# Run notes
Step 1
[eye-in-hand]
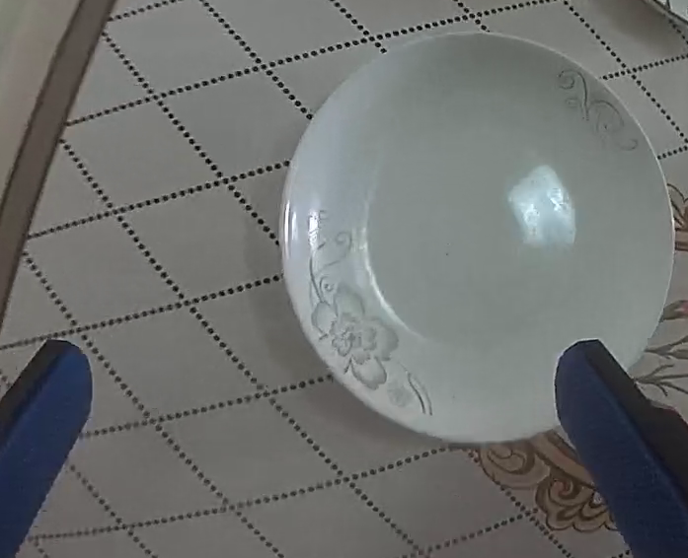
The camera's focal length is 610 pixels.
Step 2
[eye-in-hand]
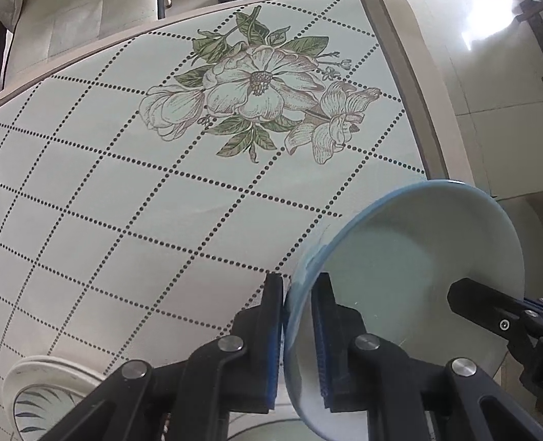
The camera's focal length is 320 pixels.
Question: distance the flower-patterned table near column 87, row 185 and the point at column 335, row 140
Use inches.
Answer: My estimate is 8.1 inches.

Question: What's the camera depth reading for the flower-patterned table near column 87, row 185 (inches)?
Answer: Its depth is about 8.9 inches.

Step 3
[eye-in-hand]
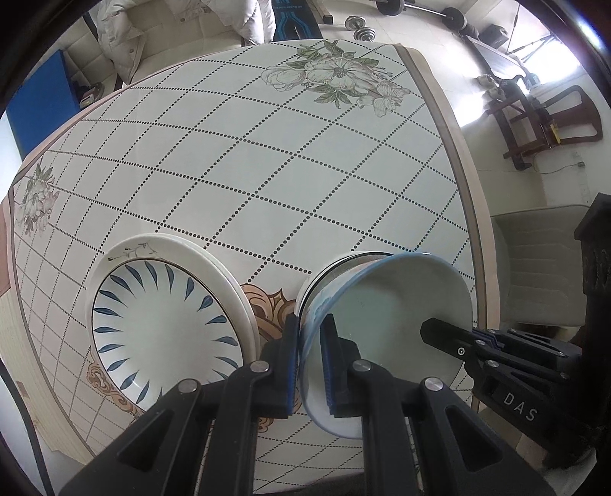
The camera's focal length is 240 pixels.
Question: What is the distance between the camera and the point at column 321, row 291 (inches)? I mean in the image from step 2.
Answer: 4.0 inches, roughly.

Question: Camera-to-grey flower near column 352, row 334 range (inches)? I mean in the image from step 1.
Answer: About 11.0 inches from the camera.

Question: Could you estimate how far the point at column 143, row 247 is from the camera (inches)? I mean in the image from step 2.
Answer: Its depth is about 9.2 inches.

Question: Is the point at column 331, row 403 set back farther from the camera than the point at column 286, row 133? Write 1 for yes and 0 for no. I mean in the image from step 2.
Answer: 0

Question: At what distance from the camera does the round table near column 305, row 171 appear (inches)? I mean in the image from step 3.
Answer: About 9.0 inches from the camera.

